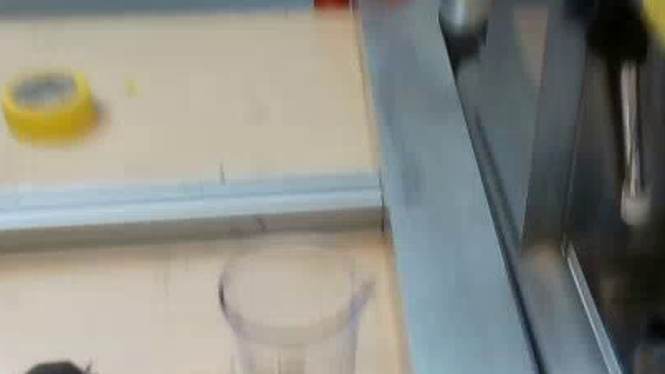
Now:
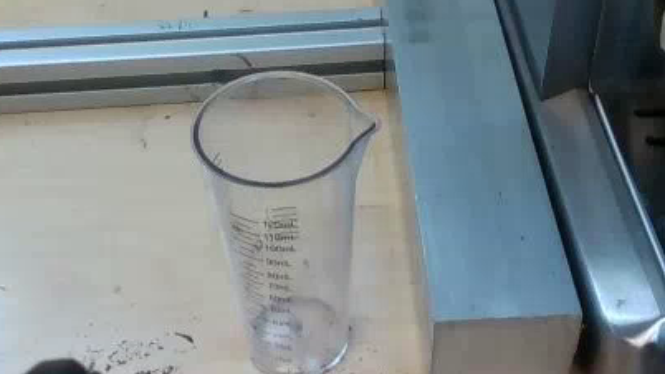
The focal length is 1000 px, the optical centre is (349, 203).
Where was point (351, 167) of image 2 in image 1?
[354, 317]
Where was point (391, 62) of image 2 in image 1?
[388, 221]
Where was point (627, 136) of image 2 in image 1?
[595, 288]
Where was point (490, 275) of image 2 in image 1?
out of view
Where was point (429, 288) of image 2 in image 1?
out of view
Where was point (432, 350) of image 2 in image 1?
out of view
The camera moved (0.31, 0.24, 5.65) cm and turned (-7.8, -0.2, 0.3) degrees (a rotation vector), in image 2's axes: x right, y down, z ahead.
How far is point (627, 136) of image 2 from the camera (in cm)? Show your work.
In image 1: (595, 288)
Lens distortion: small
Corrected for the turn = (595, 288) rotated by (7.8, 0.2, -0.3) degrees = (598, 150)
Parallax in x = 598 - 627 = -29 px
Pixels from centre = 598 - 349 = 249 px
Depth = (focal length * move right - pixels from centre * move ahead) / parallax = (1000 * 0.31 - 249 * 5.65) / (-29) = (310 - 1406.85) / (-29) = -1096.85 / (-29) = 37.8 cm
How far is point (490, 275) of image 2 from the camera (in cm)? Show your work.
In image 1: out of view, so can't triangulate
Depth by eye: about 34.8 cm
